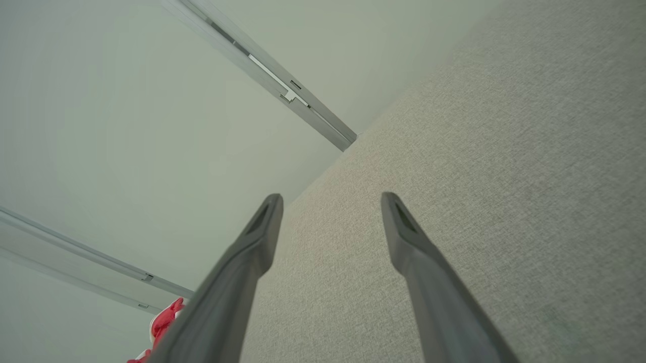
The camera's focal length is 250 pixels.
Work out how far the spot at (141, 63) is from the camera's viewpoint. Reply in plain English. From the lens, the spot at (141, 63) is about 56.4 cm away.
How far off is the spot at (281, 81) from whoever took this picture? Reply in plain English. From the lens, the spot at (281, 81) is about 63.5 cm away.
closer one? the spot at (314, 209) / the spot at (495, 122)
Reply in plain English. Between the spot at (495, 122) and the spot at (314, 209), the nearer to the camera turns out to be the spot at (495, 122).
